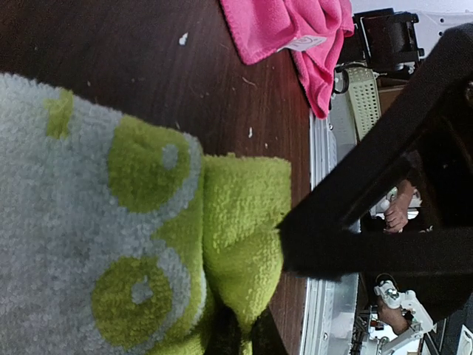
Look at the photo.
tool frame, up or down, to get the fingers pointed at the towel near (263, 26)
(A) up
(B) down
A
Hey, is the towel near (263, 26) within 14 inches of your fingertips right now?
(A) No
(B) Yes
B
